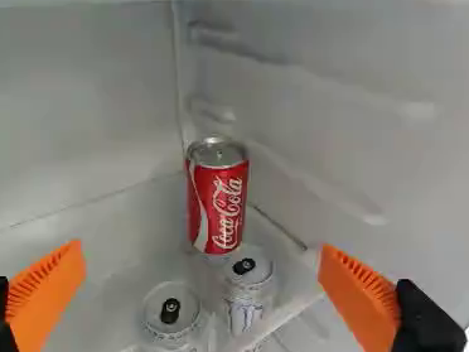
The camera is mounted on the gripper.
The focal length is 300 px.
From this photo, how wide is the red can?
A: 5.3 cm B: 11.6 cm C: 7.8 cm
A
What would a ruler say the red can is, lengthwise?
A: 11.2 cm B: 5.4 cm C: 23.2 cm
A
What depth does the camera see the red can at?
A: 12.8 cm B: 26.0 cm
B
